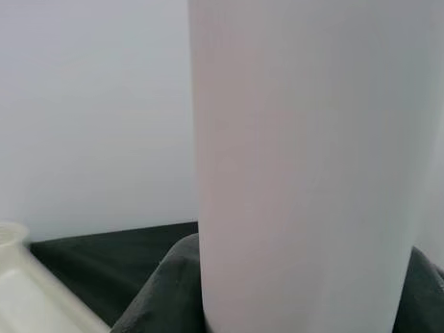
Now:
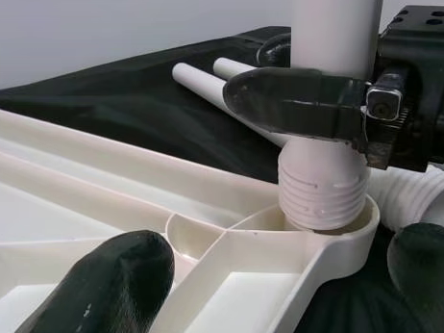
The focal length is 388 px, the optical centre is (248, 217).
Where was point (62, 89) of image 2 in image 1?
[134, 257]
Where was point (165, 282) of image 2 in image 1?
on the gripper
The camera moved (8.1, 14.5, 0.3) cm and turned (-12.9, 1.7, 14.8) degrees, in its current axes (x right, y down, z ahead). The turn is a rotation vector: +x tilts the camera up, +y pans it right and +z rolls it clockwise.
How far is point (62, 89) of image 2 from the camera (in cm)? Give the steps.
Same point in image 1: (134, 257)
Lens distortion: small
With the camera's turn undone = (134, 257) rotated by (12.9, -1.7, -14.8) degrees = (125, 200)
Disparity in y = 200 - 89 = 111 px
Pixels from centre = 200 - 217 = -17 px
Depth = (focal length * move down - pixels from centre * move ahead) / disparity = (388 * 14.5 - (-17) * 0.3) / 111 = (5626 - (-5.1)) / 111 = 5631.1 / 111 = 50.7 cm
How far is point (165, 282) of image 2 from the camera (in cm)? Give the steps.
Same point in image 1: it moves with the camera, so can't triangulate
Depth ~ 9.4 cm
